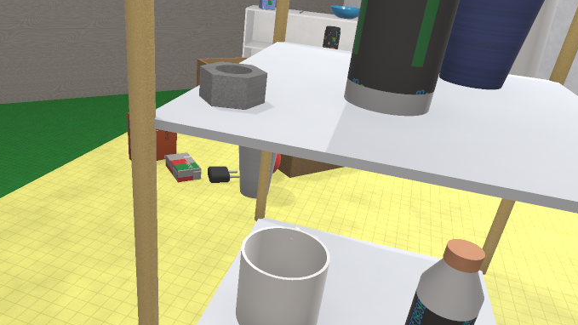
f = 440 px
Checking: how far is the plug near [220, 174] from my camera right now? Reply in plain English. Around 28.4 inches.
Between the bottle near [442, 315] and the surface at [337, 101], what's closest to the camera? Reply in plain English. The surface at [337, 101], I think.
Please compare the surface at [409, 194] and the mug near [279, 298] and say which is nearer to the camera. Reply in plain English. The mug near [279, 298], by the look of it.
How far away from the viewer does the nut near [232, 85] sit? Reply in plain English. 10.8 inches, roughly.
